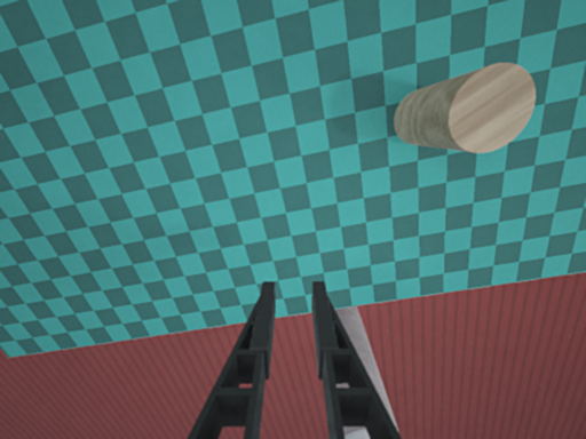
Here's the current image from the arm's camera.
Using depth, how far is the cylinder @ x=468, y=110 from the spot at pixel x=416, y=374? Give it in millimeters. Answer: They're about 1423mm apart.
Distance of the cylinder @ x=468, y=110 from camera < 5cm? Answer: no
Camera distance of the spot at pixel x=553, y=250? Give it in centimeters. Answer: The depth is 21.8cm.
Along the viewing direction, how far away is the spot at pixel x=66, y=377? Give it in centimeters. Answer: About 120.8cm.
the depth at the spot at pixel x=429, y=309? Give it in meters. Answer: Estimated at 1.001m.
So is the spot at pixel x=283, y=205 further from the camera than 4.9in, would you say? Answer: yes
